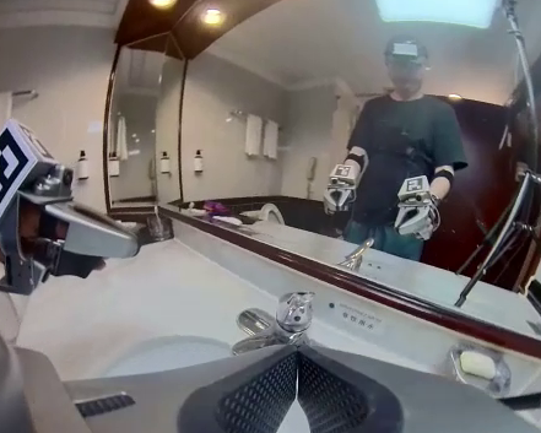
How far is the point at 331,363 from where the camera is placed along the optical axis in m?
0.072

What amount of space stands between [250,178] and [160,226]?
1154 mm

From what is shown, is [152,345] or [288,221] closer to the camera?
[152,345]

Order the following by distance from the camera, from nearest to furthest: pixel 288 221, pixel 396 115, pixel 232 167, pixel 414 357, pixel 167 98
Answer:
pixel 414 357
pixel 396 115
pixel 167 98
pixel 232 167
pixel 288 221

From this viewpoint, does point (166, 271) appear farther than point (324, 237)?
No

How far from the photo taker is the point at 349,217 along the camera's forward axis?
87.5 centimetres

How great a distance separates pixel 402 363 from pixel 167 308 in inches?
19.60

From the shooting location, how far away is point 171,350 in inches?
10.46

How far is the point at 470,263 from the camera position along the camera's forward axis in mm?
470

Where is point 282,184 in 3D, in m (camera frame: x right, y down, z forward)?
(0.137, -0.371, 2.164)

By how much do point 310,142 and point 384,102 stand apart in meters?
1.231

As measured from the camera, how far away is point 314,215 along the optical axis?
1.999m

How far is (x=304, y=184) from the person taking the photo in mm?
2002

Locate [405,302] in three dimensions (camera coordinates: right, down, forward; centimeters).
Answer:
(20.9, 12.9, 22.1)

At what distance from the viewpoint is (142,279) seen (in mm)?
486

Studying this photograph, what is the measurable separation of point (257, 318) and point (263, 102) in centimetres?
199.3

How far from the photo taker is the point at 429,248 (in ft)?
2.524

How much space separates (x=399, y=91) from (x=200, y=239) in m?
1.030

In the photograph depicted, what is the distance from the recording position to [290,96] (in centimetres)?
198.5

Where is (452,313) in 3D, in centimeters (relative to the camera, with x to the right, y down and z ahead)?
(26.7, 13.5, 17.1)

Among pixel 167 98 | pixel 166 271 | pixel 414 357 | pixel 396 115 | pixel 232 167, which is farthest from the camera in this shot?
pixel 232 167

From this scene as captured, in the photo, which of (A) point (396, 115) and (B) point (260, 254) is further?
(A) point (396, 115)

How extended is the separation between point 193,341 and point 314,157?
75.61 inches
